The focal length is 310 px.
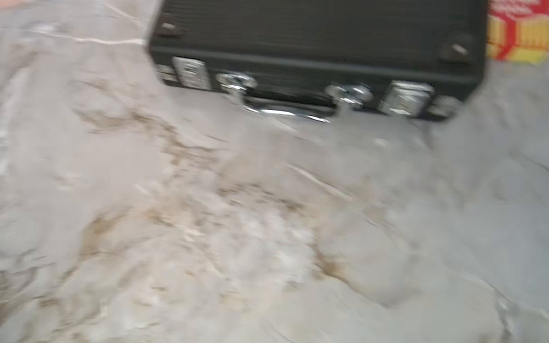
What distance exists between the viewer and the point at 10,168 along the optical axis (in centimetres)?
32.1

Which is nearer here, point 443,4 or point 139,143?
point 443,4

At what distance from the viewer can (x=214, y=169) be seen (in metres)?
0.316

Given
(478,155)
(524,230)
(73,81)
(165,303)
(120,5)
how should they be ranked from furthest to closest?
(120,5)
(73,81)
(478,155)
(524,230)
(165,303)

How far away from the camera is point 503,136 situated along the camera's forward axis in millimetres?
320

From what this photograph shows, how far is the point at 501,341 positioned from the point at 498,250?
0.066m

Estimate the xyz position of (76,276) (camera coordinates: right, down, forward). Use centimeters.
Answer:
(-20.0, 9.9, 27.8)

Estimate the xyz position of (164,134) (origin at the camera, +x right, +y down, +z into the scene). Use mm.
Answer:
(-123, -38, 331)

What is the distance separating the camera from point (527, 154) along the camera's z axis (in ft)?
1.029

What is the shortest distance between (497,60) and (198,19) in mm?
290

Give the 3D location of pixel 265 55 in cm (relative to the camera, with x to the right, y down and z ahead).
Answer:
(-1.1, -9.5, 28.6)

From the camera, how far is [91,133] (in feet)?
1.097

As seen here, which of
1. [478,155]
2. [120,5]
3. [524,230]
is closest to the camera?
[524,230]

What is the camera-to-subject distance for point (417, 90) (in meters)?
0.282

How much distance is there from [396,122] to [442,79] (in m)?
0.061

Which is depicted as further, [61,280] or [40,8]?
[40,8]

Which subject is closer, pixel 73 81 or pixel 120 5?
pixel 73 81

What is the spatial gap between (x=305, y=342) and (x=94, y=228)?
23.1 cm

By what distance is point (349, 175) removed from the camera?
12.22 inches

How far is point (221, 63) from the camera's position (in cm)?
29.3

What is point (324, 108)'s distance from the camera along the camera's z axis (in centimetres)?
32.0

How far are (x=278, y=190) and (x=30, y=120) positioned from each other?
316 mm

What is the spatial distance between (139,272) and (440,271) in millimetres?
269
